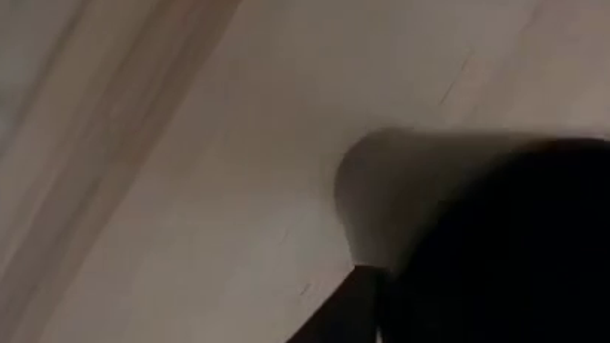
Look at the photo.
[INFO] camera-to-point [212, 213] distance (m): 0.219
[INFO] point [486, 94] observed depth (m): 0.222
[INFO] depth to point [25, 9] (m): 0.203
[INFO] point [212, 256] depth (from camera) (m): 0.222
